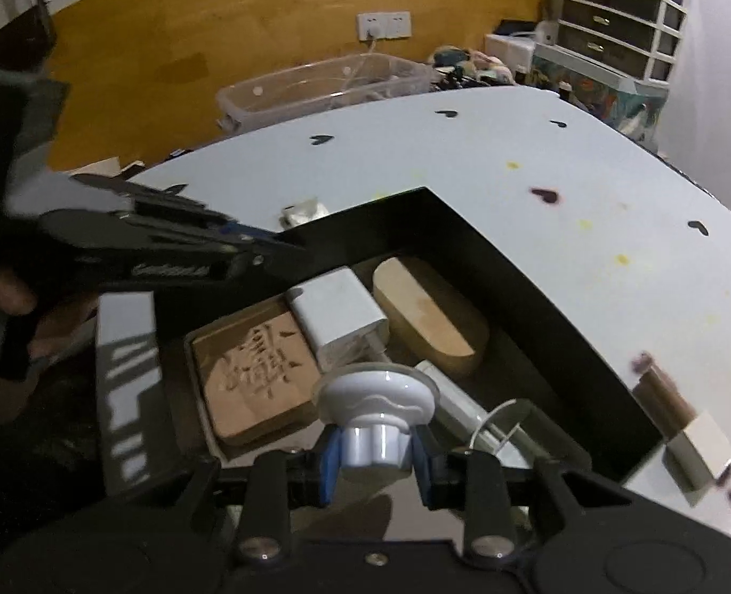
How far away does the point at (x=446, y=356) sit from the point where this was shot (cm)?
The depth is 21.1 cm.
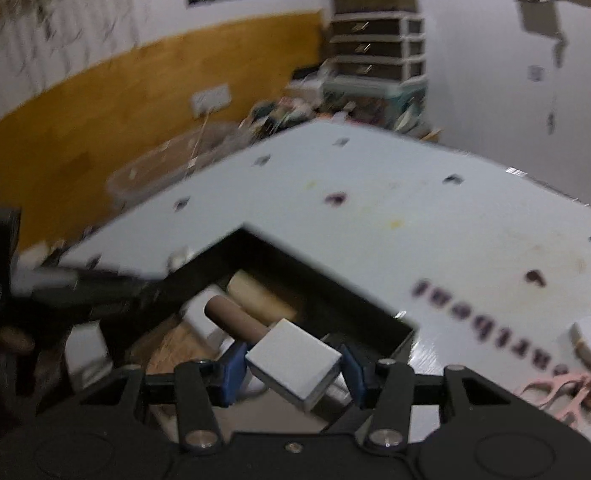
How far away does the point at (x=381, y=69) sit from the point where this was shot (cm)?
The depth is 106.2 cm.
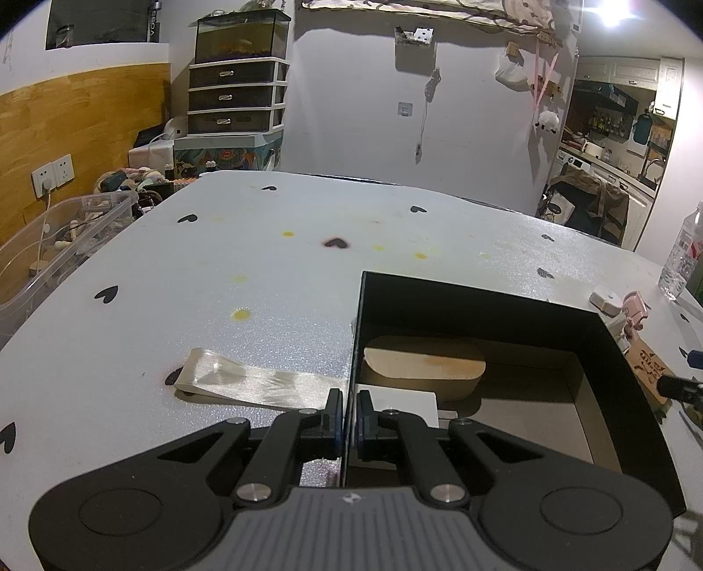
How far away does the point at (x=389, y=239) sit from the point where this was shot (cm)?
The depth is 41.2 cm.
